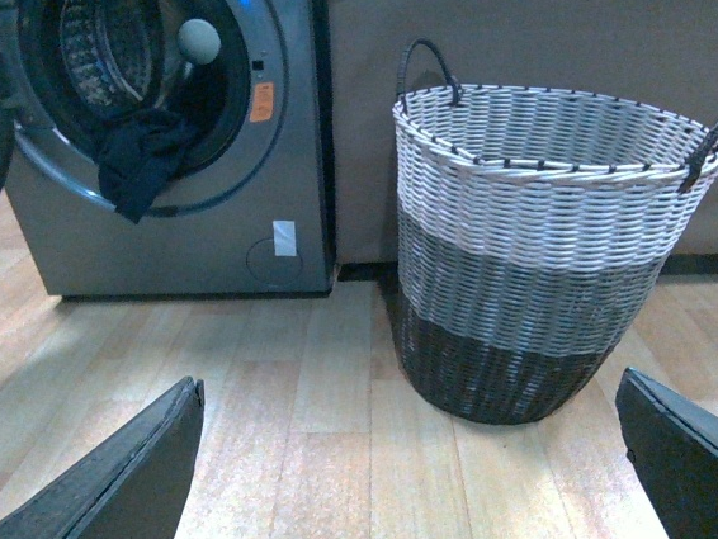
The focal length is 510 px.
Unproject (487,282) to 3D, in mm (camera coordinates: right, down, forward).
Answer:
(164, 16, 646)

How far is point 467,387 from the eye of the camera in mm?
763

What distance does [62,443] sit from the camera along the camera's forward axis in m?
0.763

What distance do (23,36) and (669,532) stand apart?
995mm

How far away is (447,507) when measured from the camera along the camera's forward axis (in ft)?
2.147

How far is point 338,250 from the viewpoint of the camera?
1.078m

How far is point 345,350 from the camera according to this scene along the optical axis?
0.932m

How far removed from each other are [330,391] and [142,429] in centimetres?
78.3

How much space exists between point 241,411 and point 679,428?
2.596ft

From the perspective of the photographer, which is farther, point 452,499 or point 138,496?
point 452,499

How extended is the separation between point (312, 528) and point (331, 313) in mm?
467

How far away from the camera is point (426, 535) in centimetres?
61.8

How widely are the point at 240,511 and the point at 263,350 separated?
1.099 ft

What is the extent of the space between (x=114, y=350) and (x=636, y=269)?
880 mm

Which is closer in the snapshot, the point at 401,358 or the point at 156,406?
the point at 156,406

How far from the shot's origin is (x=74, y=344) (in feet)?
3.163

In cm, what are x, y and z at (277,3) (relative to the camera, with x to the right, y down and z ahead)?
(-12.8, -41.9, 79.0)

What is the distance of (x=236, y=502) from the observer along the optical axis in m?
0.657

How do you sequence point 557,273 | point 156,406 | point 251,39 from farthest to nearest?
point 251,39 > point 557,273 > point 156,406

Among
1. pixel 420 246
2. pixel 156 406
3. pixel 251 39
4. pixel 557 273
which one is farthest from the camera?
pixel 251 39

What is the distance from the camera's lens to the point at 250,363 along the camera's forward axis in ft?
2.978

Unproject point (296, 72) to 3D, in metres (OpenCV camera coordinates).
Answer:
(-0.105, -0.330, 0.847)

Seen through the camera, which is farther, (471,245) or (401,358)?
(401,358)
